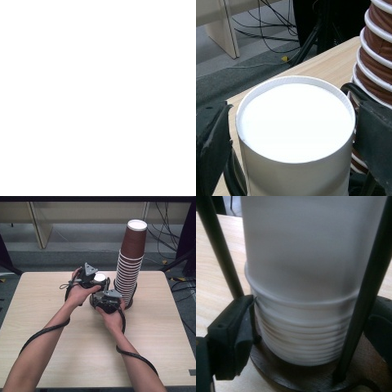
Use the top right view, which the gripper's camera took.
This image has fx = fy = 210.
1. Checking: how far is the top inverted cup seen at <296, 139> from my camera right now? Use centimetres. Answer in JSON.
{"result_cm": 8.2}
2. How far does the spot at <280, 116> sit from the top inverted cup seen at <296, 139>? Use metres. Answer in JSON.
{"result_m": 0.013}
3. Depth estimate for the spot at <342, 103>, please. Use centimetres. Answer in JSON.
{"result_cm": 9.7}
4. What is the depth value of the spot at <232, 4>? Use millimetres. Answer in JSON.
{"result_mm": 1344}
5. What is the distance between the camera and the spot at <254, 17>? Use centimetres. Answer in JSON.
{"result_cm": 197.0}
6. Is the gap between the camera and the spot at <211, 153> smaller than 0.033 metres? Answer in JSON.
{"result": false}
